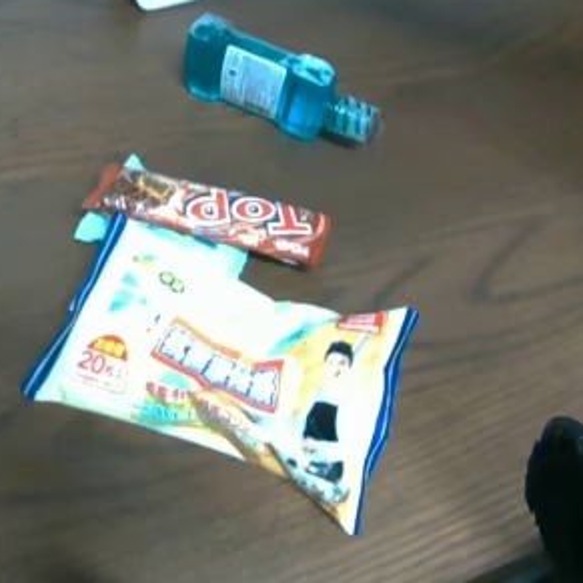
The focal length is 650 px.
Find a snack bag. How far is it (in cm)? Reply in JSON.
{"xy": [257, 375], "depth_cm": 40.0}
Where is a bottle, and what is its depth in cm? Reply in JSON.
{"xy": [243, 73], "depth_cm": 56.6}
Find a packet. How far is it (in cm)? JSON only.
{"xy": [253, 223], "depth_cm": 47.6}
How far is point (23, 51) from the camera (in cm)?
63.5
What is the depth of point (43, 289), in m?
0.468
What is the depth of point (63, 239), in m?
0.497
